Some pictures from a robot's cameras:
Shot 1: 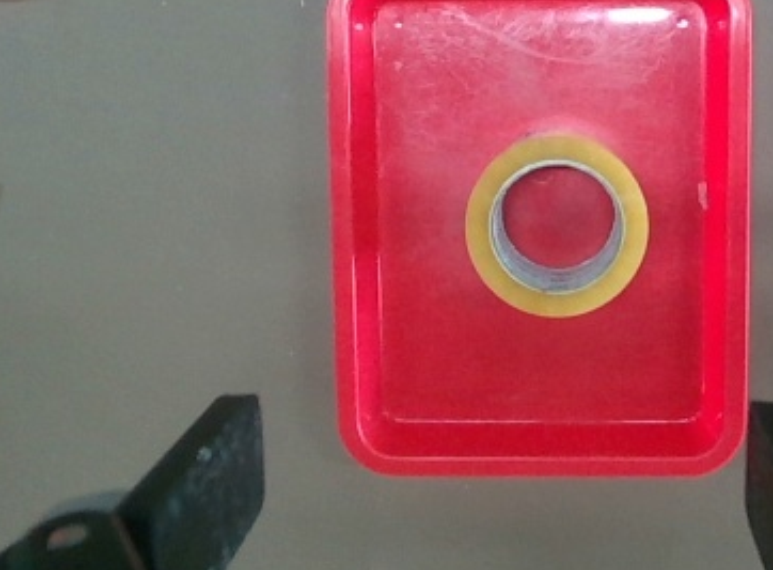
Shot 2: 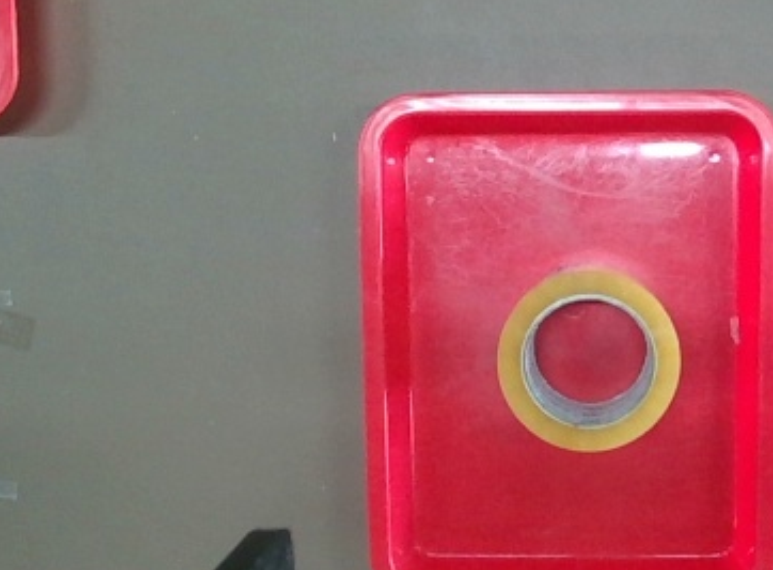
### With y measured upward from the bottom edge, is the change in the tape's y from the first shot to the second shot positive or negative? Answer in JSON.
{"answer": "negative"}

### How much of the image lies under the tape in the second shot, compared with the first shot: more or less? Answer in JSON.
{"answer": "less"}

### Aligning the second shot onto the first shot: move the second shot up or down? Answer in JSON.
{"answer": "up"}

